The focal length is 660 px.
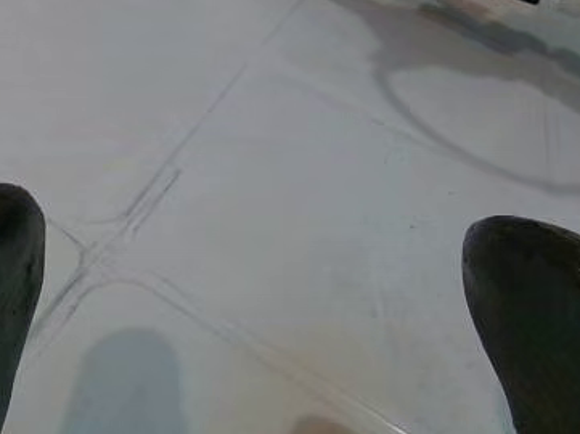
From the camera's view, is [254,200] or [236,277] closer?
[236,277]

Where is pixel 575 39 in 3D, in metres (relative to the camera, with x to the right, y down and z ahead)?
(0.139, -0.087, 0.331)

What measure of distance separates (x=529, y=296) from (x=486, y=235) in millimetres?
14

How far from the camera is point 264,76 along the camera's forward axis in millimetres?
221

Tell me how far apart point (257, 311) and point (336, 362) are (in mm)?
20

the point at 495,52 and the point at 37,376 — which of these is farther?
the point at 495,52

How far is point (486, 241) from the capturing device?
3.87 inches

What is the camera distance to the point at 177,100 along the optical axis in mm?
196

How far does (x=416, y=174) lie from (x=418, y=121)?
3.1 cm

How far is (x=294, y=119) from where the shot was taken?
207 mm

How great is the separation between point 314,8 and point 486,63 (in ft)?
0.25

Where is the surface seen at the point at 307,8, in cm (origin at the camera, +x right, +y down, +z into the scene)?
(0.7, -8.7, 27.1)

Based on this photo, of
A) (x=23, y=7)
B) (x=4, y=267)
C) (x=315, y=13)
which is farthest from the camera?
(x=315, y=13)

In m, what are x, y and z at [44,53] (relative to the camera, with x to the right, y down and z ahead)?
(-0.078, -0.051, 0.195)

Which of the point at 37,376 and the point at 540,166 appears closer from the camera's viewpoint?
the point at 37,376

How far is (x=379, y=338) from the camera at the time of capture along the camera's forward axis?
0.498 ft

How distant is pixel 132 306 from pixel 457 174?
11.8cm

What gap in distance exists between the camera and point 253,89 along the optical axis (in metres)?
0.21

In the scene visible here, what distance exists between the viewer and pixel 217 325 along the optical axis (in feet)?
0.46

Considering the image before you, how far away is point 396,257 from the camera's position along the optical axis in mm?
173

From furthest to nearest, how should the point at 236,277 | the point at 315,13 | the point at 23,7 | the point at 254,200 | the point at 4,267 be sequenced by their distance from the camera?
the point at 315,13
the point at 23,7
the point at 254,200
the point at 236,277
the point at 4,267

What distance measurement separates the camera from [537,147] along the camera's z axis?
0.779ft

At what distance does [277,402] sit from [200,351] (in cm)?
1.9
